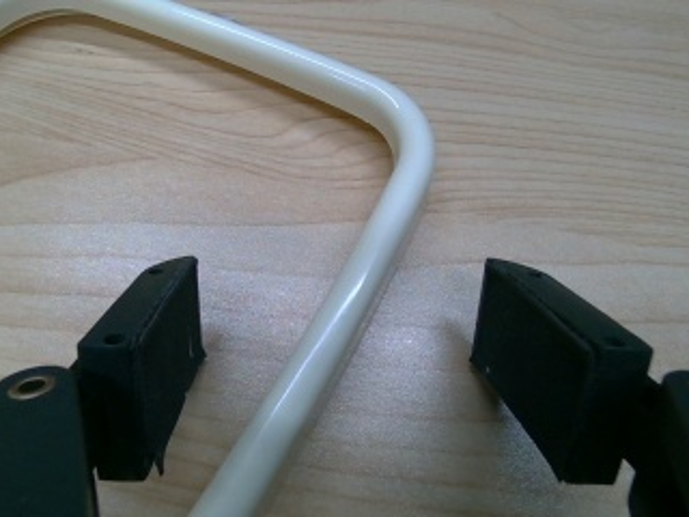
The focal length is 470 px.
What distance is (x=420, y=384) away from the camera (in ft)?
0.346

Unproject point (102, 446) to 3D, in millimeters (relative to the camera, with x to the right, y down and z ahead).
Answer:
(-35, 27, 64)

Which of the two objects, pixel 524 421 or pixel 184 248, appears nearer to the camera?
pixel 524 421

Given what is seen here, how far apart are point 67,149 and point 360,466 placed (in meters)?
0.118

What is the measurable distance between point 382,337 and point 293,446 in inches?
1.30

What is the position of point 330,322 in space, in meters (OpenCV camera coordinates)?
(-0.003, 0.013, 0.097)

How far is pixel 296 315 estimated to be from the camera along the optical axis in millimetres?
111

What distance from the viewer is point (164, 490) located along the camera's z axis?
89 mm

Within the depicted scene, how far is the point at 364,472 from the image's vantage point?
95mm

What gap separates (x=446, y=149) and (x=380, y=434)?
0.084 m

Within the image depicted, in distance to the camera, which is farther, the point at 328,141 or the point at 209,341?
the point at 328,141

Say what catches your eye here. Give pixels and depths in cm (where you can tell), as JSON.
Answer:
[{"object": "wooden counter", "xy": [169, 182], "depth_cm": 12.7}, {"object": "cream ring", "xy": [382, 229]}]

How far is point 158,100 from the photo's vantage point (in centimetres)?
14.3

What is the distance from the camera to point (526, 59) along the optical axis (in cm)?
16.6

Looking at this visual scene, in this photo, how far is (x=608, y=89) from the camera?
6.34 inches

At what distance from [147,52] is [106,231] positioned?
0.073m

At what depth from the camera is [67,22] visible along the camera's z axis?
15.9 centimetres

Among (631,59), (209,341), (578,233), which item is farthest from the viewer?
(631,59)
